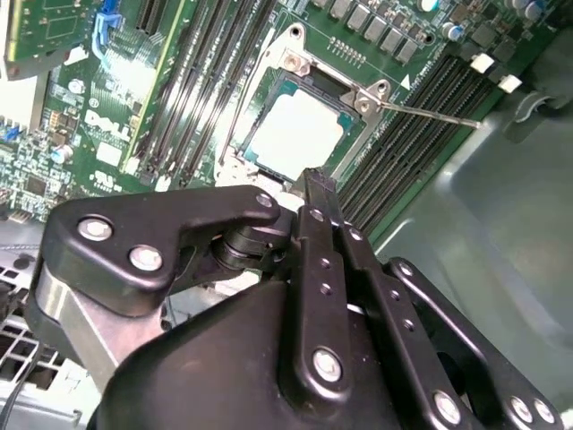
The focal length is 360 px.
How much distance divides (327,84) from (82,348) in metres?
0.169

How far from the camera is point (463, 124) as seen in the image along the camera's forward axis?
0.205m

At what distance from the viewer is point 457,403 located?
7.0cm

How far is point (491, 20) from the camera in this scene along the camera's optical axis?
0.179 meters

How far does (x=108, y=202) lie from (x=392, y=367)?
73 millimetres

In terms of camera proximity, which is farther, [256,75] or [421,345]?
[256,75]

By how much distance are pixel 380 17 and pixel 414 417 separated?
0.573 feet

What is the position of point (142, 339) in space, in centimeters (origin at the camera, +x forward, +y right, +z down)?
(6.9, -2.8, 2.5)

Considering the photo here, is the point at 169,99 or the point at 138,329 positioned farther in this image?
the point at 169,99

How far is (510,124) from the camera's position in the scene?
7.64 inches

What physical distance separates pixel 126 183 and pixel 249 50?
0.116 meters

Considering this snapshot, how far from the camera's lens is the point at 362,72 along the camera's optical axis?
19.2 cm

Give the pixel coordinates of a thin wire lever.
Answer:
(430, 113)

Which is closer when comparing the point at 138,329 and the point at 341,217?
the point at 138,329

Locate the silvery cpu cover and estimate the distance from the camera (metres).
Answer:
(363,100), 0.193 metres

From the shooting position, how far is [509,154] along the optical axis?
0.187 metres

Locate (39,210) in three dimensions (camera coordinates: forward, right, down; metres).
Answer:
(0.239, -0.167, -0.001)

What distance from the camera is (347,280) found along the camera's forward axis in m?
0.112

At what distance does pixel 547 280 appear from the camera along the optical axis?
14.1 cm
